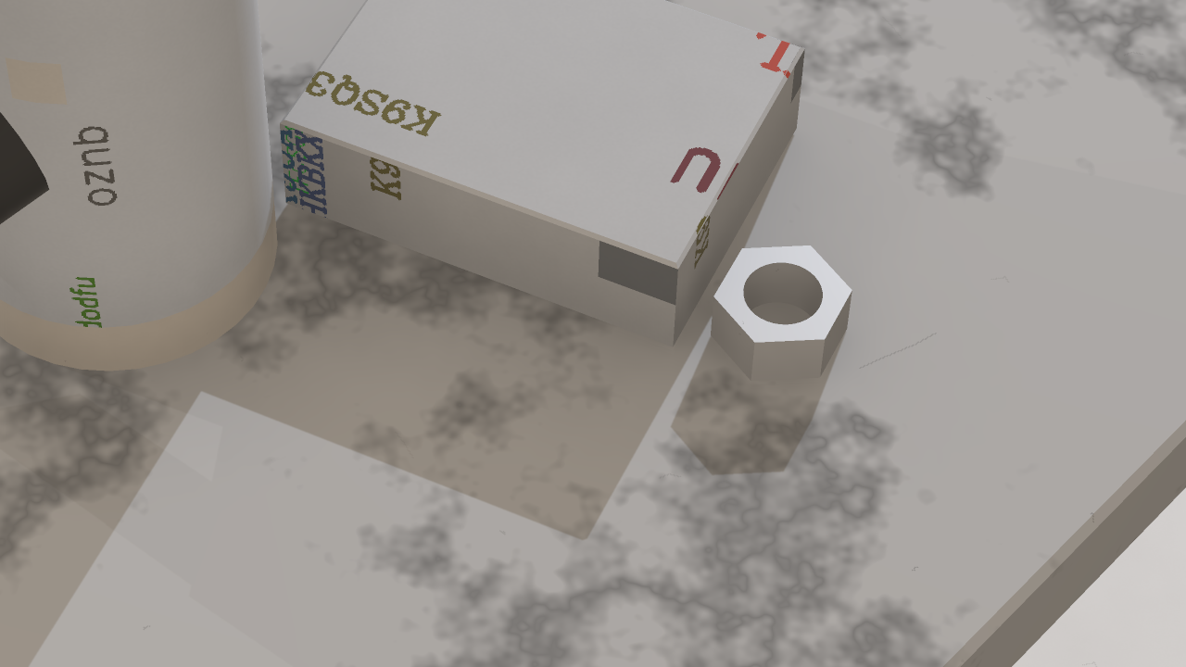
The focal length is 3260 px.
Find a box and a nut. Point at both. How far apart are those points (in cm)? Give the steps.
Box: at (549, 144), depth ~ 69.8 cm
Nut: at (782, 284), depth ~ 70.4 cm
Gap in the image plane ~ 5.8 cm
Depth gap = 70.4 - 69.8 = 0.6 cm
Total distance = sqrt(gap in the image plane**2 + depth gap**2) = sqrt(5.8**2 + 0.6**2) = 5.8 cm
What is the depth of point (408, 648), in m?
0.652
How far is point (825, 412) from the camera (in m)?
0.691
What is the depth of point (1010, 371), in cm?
69.8
